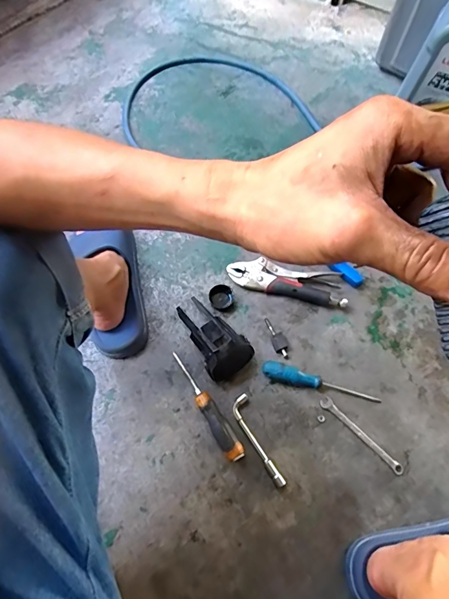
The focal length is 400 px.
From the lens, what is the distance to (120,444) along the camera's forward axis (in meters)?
0.617

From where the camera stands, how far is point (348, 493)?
608mm

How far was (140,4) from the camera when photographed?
112.8 cm

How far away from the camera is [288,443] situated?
63.0 centimetres

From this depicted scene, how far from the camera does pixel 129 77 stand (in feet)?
3.227

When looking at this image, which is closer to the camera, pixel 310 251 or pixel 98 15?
pixel 310 251

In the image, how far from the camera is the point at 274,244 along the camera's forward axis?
0.632 feet

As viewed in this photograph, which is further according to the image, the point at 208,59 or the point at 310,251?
the point at 208,59

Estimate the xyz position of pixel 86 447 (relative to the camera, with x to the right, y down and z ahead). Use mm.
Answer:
(-123, 132, 355)

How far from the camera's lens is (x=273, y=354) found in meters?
0.678

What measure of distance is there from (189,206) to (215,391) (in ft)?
1.617

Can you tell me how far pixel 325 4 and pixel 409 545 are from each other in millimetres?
1193

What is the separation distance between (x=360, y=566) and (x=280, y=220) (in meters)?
0.565

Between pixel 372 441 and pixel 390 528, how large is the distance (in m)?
0.119

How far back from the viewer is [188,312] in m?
0.704

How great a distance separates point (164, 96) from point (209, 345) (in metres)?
0.672

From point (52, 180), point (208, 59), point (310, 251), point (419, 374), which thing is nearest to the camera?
point (310, 251)

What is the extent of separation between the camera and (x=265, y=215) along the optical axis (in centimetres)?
18.8

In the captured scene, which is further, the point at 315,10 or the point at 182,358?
the point at 315,10

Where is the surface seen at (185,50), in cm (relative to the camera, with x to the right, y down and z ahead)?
(-10.1, -63.9, 101.5)

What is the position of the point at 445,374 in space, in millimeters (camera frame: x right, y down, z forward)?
(374, 127, 676)

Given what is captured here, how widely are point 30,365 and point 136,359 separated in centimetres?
41.9

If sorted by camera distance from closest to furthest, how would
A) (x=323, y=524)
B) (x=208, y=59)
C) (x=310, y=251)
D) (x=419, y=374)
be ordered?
1. (x=310, y=251)
2. (x=323, y=524)
3. (x=419, y=374)
4. (x=208, y=59)
